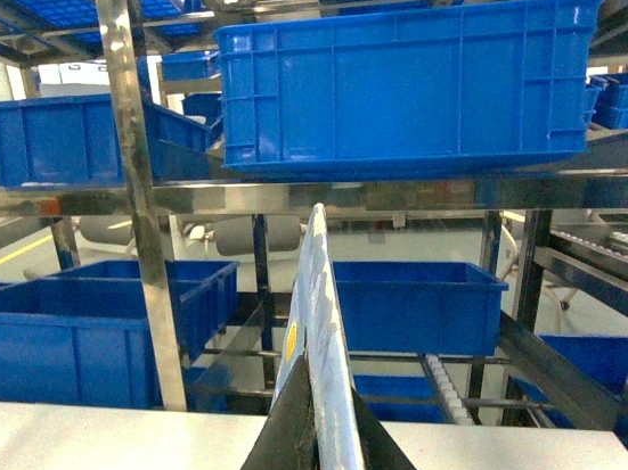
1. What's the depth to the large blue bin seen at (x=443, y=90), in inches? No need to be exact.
The depth is 20 in.
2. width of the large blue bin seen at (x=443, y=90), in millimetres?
Roughly 181 mm.
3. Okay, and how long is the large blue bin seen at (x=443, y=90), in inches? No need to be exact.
I'd say 16 in.
